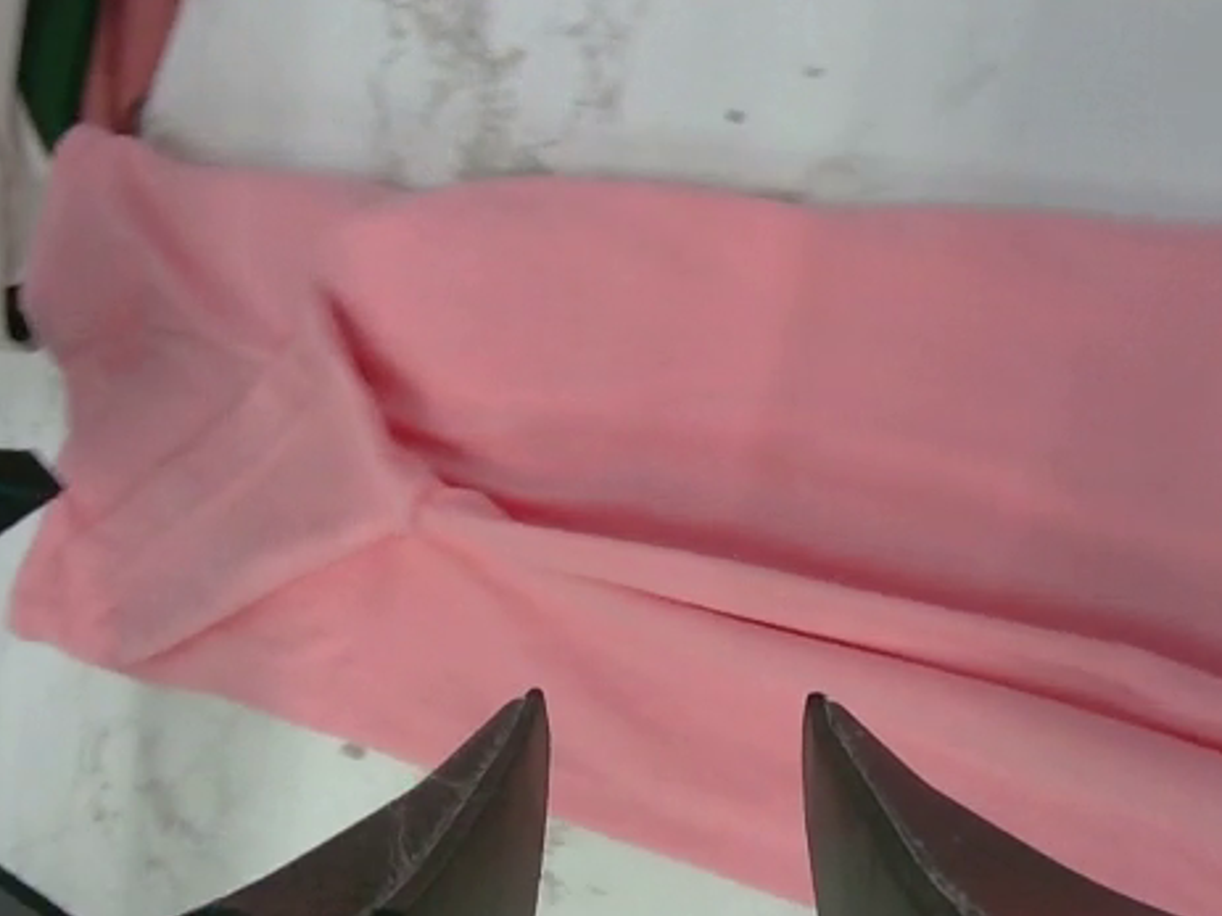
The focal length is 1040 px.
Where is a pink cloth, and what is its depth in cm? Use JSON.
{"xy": [1141, 518], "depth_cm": 23.2}
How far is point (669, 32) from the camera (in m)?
0.272
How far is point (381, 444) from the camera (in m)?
0.306
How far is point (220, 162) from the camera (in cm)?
35.4
